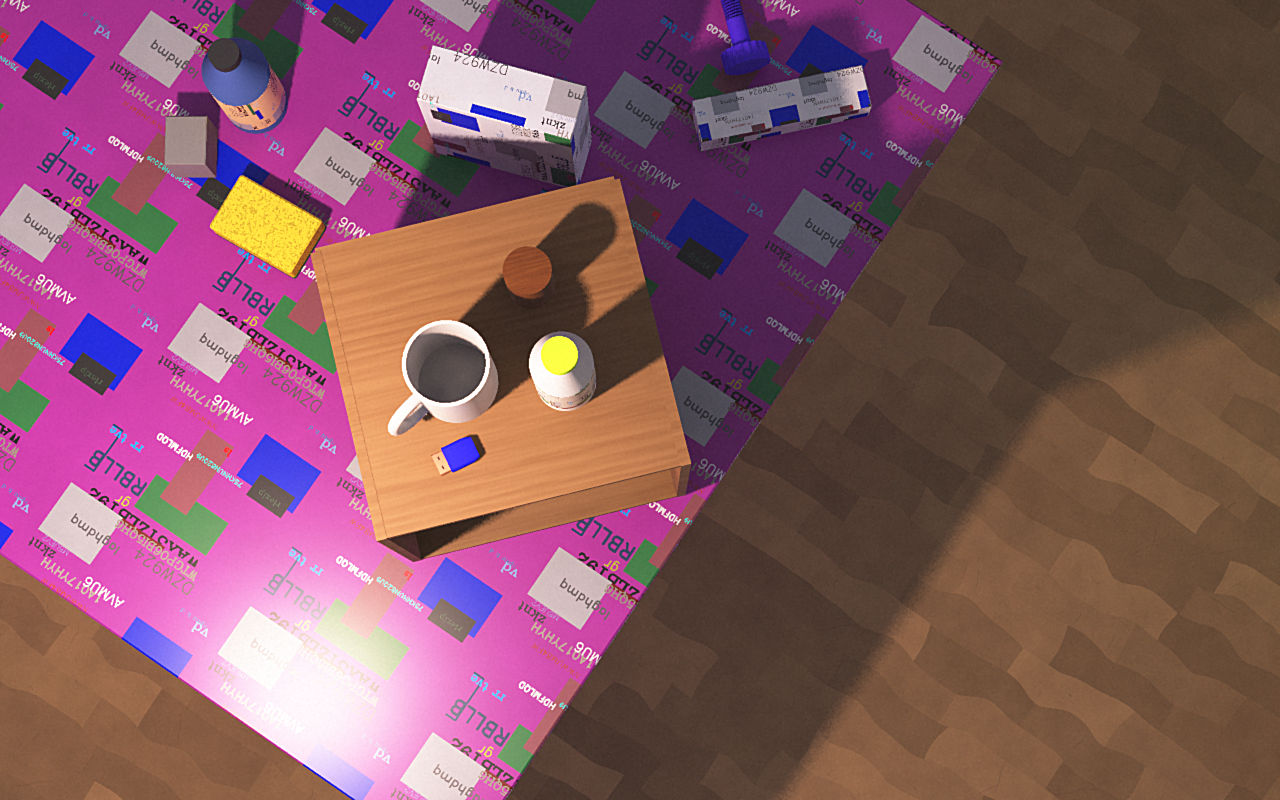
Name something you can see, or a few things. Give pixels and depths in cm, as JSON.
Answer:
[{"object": "box", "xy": [506, 117], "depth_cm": 201.6}, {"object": "mug", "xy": [445, 376], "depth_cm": 188.4}]

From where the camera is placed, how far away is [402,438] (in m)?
1.881

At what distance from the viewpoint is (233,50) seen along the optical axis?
6.735 ft

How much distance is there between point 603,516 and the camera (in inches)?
85.35

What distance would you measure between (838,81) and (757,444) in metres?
0.824

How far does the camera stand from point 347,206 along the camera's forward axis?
2.212m

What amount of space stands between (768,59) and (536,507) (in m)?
0.513

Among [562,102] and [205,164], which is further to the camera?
[205,164]

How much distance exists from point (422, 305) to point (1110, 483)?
1.321 metres

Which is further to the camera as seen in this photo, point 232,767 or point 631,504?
point 232,767

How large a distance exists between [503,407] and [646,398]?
0.125 meters

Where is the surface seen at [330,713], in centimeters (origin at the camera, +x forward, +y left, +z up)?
(214.2, 30.7, -31.1)

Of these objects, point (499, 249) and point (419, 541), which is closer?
point (499, 249)

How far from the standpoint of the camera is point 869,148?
7.279 feet

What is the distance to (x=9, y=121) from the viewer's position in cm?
222.6

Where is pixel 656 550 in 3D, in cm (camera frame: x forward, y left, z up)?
(216.3, -1.7, -15.1)

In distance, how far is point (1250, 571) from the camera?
9.489 ft

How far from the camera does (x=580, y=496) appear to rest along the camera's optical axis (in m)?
2.161
